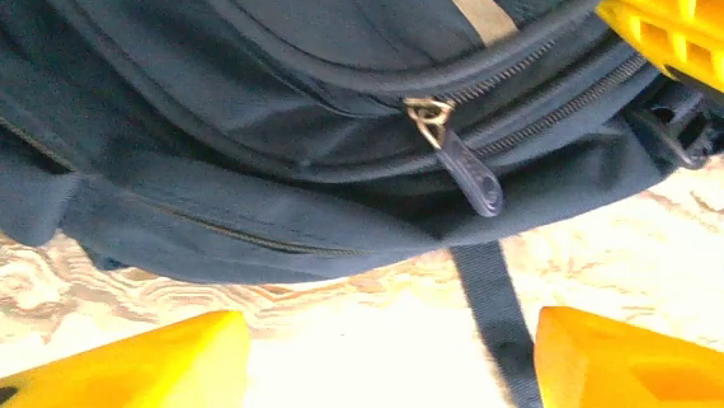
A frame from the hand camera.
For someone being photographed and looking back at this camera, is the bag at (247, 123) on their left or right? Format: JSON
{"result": "right"}
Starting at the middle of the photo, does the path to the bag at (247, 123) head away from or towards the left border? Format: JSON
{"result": "towards"}
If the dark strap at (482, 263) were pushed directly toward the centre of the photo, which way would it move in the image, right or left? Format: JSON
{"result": "left"}
